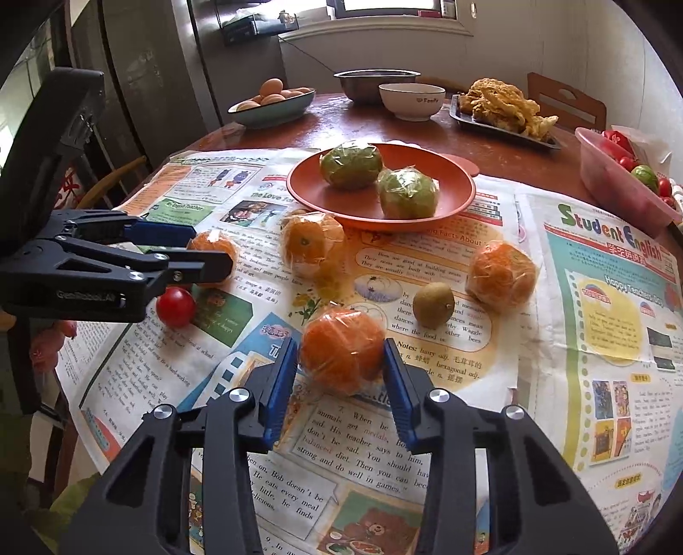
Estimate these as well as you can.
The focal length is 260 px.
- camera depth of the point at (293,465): 0.10m
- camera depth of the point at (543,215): 0.18m
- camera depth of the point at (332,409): 0.12m
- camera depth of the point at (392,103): 0.35m
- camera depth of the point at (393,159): 0.24m
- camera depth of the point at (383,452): 0.10m
